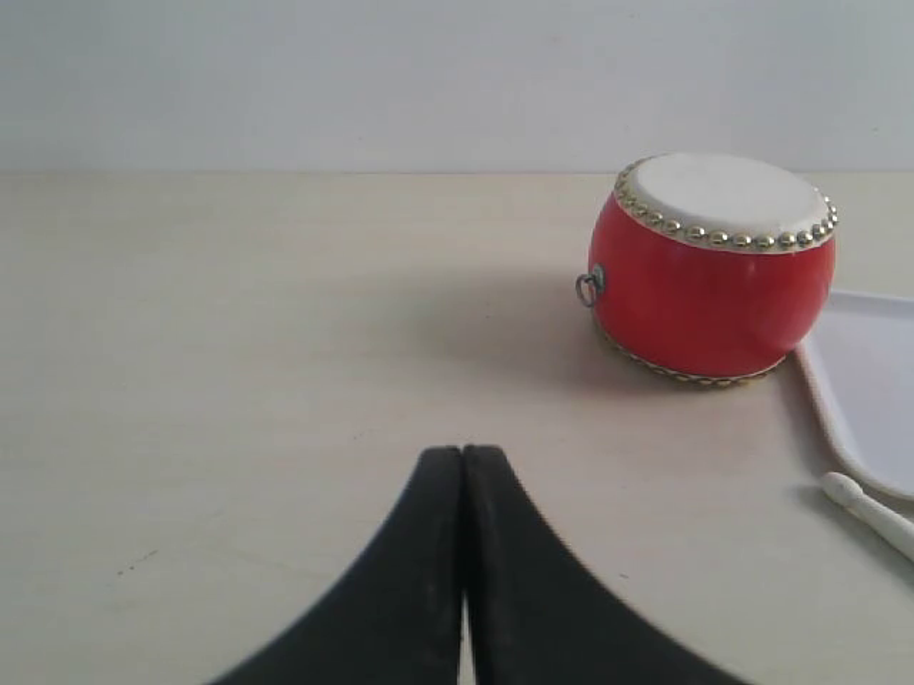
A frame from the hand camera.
For a grab at the centre of this view, which way would the grab be too far relative to the red drum, right or left?
Answer:
left
If x were measured leftward from the right edge, which of the tray near [874, 407] and the image centre would have the higher x, the centre or the object?
Answer:
the centre
Which edge of the image, left or right, is the gripper closer to than the red drum is?
Answer:
left
